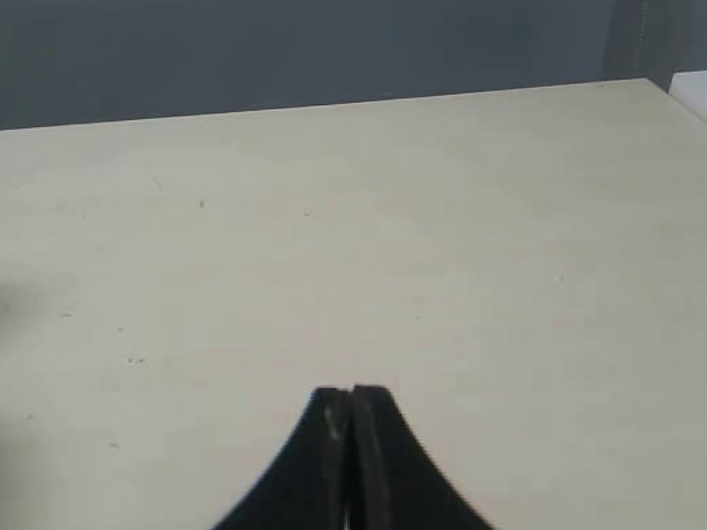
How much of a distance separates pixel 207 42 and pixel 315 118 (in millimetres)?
292

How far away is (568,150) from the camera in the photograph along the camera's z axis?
57.0 centimetres

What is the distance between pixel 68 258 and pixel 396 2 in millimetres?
586

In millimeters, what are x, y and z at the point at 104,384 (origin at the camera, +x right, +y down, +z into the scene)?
(-138, 66, 372)

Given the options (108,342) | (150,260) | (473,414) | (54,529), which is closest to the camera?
(54,529)

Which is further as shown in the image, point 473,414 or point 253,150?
point 253,150

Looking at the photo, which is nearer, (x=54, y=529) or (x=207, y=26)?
(x=54, y=529)

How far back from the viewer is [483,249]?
0.459m

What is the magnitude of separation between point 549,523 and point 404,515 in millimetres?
242

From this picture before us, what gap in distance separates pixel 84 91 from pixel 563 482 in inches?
30.90

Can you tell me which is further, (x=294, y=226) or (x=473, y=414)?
(x=294, y=226)

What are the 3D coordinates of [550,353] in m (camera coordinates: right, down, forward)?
(0.110, 0.049, 0.373)

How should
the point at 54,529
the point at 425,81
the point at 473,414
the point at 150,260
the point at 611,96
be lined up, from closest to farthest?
the point at 54,529 < the point at 473,414 < the point at 150,260 < the point at 611,96 < the point at 425,81

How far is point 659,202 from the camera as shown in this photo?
0.495 meters

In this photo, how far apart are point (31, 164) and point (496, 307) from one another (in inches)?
17.29

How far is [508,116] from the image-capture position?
632 millimetres

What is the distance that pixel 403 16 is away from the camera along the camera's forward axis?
888 millimetres

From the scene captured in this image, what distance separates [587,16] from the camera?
0.942 m

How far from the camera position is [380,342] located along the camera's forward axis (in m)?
0.388

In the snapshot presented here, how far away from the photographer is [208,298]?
0.430 m

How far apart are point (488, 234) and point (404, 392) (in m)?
0.164

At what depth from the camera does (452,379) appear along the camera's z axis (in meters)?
0.361

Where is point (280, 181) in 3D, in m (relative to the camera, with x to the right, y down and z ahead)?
(-0.061, -0.069, 0.552)
